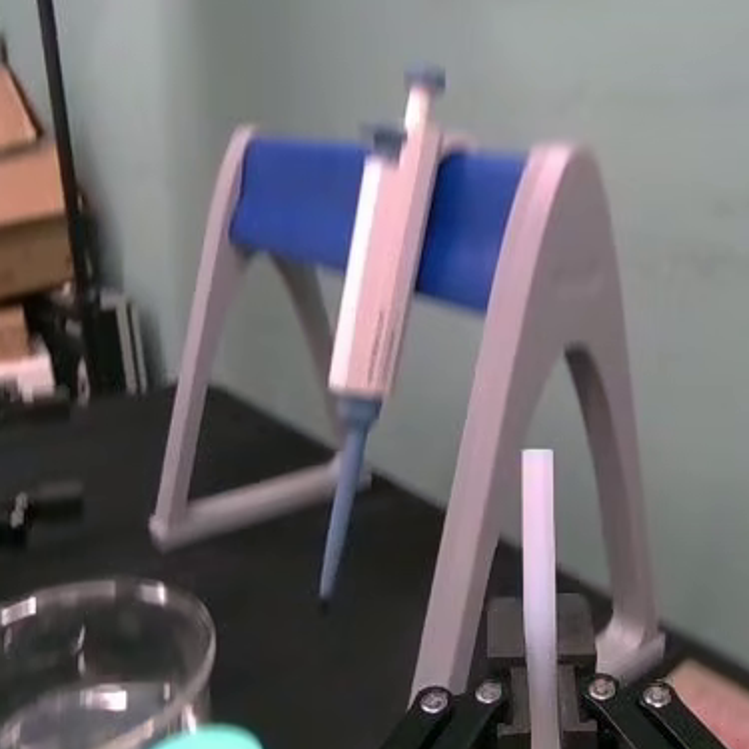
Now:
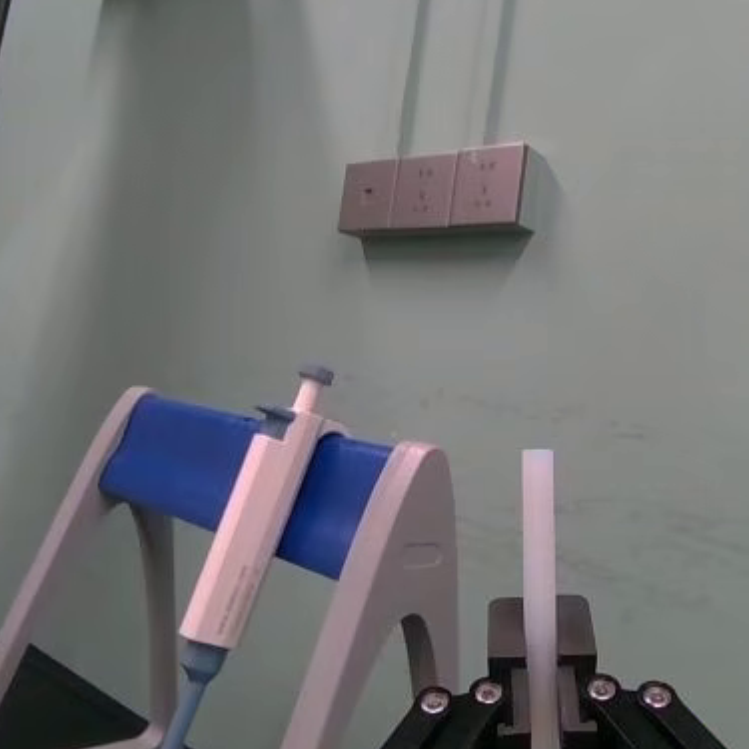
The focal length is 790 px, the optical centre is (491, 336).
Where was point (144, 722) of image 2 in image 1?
[331, 450]
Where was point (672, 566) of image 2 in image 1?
out of view
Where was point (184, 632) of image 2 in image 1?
[333, 382]
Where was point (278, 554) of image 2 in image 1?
[418, 290]
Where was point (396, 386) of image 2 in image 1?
[527, 89]
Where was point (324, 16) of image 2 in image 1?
out of view
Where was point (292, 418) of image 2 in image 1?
[404, 137]
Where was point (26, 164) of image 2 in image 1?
out of view
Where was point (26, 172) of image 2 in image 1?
out of view
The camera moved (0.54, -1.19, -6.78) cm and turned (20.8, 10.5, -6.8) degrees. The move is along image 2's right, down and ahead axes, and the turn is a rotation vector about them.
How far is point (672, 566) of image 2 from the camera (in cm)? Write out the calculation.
Match in image 1: out of view, so can't triangulate
Estimated depth ≈ 69.9 cm
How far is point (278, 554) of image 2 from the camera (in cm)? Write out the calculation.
Match in image 1: (418, 290)
Lens distortion: small
With the camera's turn undone = (418, 290) rotated by (-20.8, -10.5, 6.8) degrees = (248, 570)
Disparity in x = 248 − 278 = -30 px
Pixels from centre = 248 − 491 = -243 px
Depth = (focal length × move right − pixels from centre × move ahead) / disparity = (790 × 0.54 − (-243) × (-6.78)) / (-30) = (426.6 − 1647.54) / (-30) = -1220.94 / (-30) = 40.7 cm
